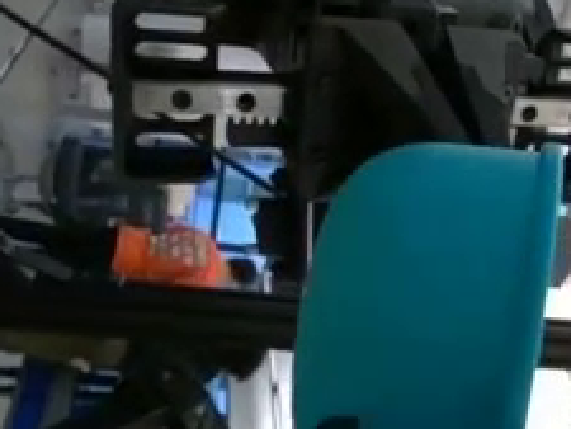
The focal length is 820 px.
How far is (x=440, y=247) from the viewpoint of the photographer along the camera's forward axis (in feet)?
0.364

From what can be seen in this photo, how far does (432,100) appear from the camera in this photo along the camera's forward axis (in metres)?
0.223

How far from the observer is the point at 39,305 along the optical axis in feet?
1.904

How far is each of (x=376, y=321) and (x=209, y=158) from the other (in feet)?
0.573

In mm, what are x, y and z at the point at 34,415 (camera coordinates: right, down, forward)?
(-1158, 939, 3894)

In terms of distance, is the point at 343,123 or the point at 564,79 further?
the point at 564,79

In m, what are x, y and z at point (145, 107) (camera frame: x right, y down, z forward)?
(-0.041, -0.031, 0.261)

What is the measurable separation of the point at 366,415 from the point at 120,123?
176 millimetres

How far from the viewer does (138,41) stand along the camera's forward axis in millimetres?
263

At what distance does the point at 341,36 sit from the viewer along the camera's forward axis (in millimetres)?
242

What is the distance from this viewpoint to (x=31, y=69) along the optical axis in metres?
4.984

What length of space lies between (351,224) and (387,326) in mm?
15

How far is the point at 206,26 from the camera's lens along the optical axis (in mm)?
268

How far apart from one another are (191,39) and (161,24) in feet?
0.034

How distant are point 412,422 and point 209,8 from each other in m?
0.186

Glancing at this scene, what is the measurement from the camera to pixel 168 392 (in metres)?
0.786

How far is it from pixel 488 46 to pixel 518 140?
63mm

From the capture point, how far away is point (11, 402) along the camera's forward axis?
4.230m

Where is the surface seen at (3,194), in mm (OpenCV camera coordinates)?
(-1436, -89, 4484)
